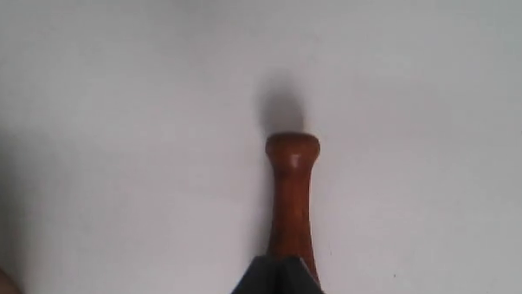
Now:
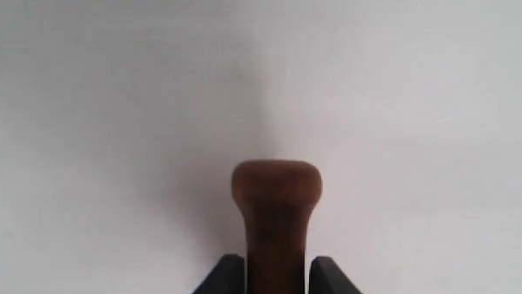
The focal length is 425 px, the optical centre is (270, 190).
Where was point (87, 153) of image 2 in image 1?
[211, 94]
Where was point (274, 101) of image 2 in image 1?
[337, 68]
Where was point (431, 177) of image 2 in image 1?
[451, 133]
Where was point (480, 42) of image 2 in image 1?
[498, 34]
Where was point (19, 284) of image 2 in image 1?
[163, 174]
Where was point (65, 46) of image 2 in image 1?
[204, 23]
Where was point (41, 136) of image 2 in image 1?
[184, 81]
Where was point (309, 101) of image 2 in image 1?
[362, 69]
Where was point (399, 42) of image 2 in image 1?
[434, 30]
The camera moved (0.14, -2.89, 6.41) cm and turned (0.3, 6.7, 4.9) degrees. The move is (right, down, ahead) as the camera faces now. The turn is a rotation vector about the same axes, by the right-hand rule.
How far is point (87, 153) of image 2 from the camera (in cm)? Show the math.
In image 1: (211, 94)
Lens distortion: small
With the camera's turn undone = (211, 94) rotated by (-0.3, -6.7, -4.9) degrees = (151, 102)
Shift in x = 151 - 87 = 64 px
Pixels from centre = 151 - 270 = -119 px
Depth = (focal length * move right - pixels from centre * move ahead) / shift = (425 * 0.14 - (-119) * 6.41) / 64 = (59.5 - (-762.79)) / 64 = 822.29 / 64 = 12.8 cm
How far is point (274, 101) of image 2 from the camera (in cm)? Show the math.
In image 1: (337, 68)
Lens distortion: small
With the camera's turn undone = (337, 68) rotated by (-0.3, -6.7, -4.9) degrees = (276, 69)
Shift in y = 69 - 101 = -32 px
Pixels from centre = 69 - 190 = -121 px
Depth = (focal length * move down - pixels from centre * move ahead) / shift = (425 * (-2.89) - (-121) * 6.41) / (-32) = (-1228.25 - (-775.61)) / (-32) = -452.64 / (-32) = 14.1 cm
